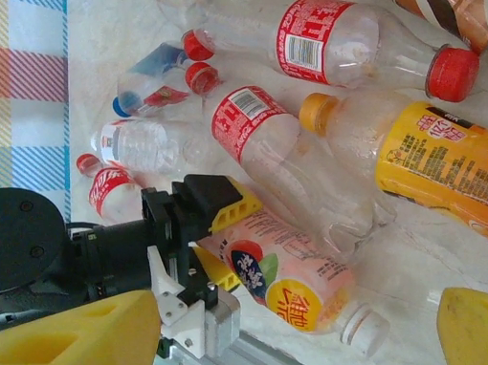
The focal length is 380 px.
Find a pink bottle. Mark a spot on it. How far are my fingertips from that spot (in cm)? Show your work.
Where the fingertips would meet: pixel (297, 309), depth ≈ 9.3 cm
Pink bottle: pixel (116, 202), depth ≈ 47.1 cm
Ahead = object depth − fingertip depth = 47.1 − 9.3 = 37.8 cm
Right of the fingertips ≈ -22.1 cm
Down from the fingertips ≈ 0.8 cm
Total distance = √(ahead² + right² + down²) = √(37.8² + (-22.1)² + 0.8²) = 43.8 cm
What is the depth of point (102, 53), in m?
0.586
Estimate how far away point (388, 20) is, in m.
0.235
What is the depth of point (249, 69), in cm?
37.3
